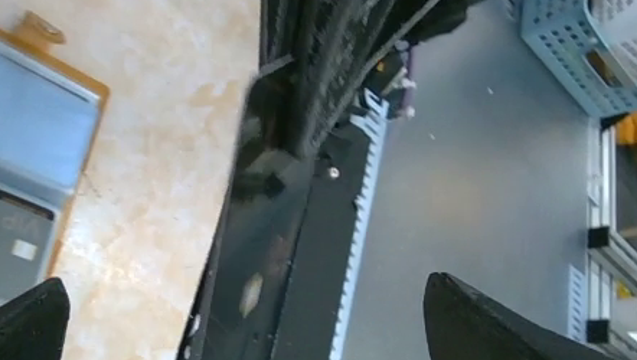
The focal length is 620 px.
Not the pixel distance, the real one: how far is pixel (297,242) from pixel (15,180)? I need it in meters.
My estimate is 0.210 meters.
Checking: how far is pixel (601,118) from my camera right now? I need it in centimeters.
It's roughly 94.4 centimeters from the lens.
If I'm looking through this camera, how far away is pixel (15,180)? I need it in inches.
12.3 inches or so.
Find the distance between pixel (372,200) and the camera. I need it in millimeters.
I'd say 531 millimeters.
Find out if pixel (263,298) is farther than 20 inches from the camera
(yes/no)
No
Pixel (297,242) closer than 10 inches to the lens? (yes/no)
No
